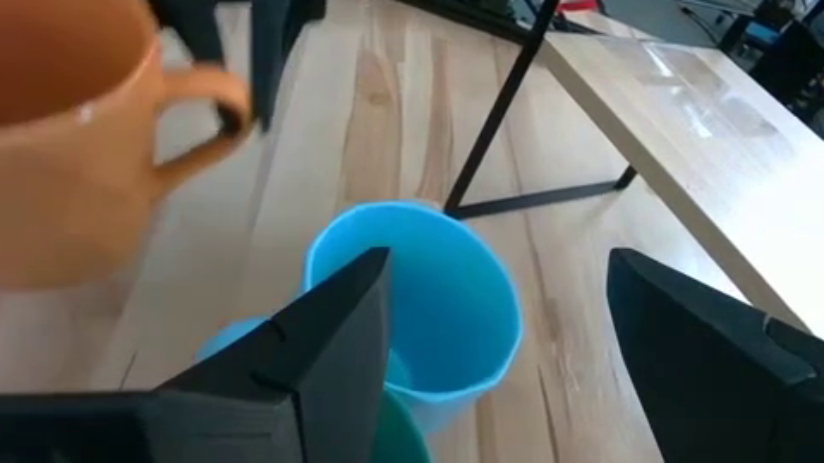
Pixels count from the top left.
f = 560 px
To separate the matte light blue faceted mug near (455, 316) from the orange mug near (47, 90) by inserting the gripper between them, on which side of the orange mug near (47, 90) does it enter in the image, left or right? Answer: right
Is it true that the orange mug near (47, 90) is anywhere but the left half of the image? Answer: no
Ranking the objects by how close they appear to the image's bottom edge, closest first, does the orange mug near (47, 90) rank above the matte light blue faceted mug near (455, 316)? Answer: no
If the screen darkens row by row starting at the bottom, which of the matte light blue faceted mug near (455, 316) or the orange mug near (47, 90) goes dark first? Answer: the matte light blue faceted mug
